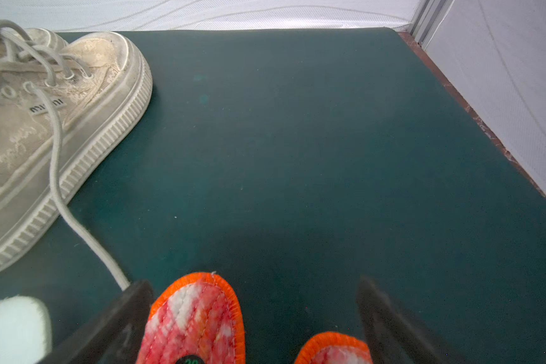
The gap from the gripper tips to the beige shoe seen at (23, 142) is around 18.5 cm.
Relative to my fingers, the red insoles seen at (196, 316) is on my left.
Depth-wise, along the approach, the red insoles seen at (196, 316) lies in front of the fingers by 1.6 cm.
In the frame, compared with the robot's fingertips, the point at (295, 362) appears lower.
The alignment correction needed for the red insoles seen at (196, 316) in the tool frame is 3.1 cm left and 4.2 cm down.
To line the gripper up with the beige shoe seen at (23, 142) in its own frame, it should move 16.2 cm left and 3.8 cm up.
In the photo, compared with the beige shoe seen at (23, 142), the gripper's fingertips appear lower.
